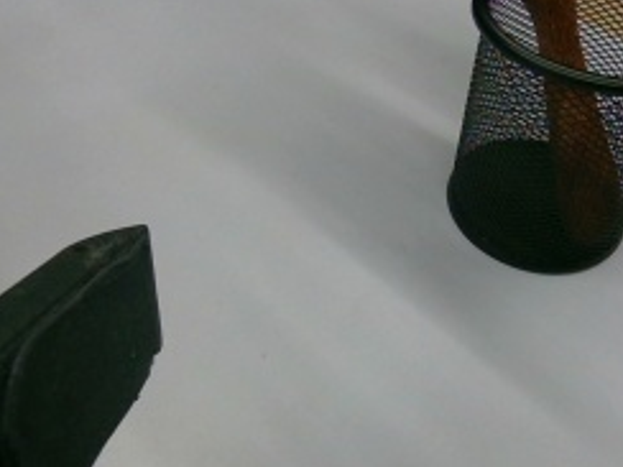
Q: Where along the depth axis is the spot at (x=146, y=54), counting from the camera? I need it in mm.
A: 343 mm
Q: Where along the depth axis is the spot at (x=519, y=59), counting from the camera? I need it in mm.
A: 166 mm
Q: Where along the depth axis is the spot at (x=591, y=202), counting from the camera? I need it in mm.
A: 200 mm
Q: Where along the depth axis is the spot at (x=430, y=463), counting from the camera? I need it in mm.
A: 184 mm
